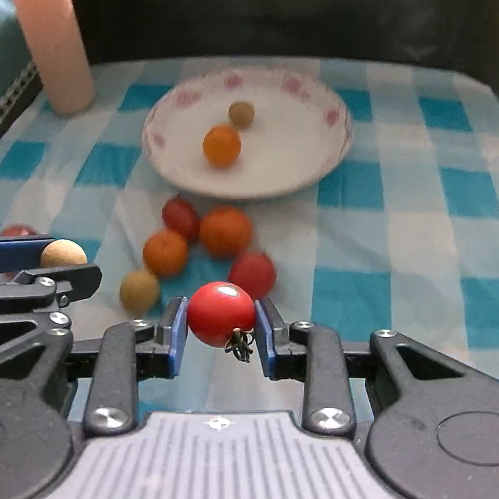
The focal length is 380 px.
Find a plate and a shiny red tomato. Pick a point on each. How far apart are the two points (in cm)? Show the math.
Plate: pixel (328, 105), depth ~ 33.0 cm
Shiny red tomato: pixel (220, 313), depth ~ 13.4 cm
Offset across the image ~ 17.3 cm
Depth offset = 33.0 - 13.4 = 19.6 cm
Straight-line distance = sqrt(offset across the image**2 + depth offset**2) = sqrt(17.3**2 + 19.6**2) = 26.1 cm
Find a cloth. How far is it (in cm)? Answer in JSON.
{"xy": [465, 191], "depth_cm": 27.8}
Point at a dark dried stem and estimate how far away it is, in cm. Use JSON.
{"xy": [239, 343], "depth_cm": 13.2}
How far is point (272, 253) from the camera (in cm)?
27.1
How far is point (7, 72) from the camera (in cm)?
39.0
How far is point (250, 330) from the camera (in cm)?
13.7
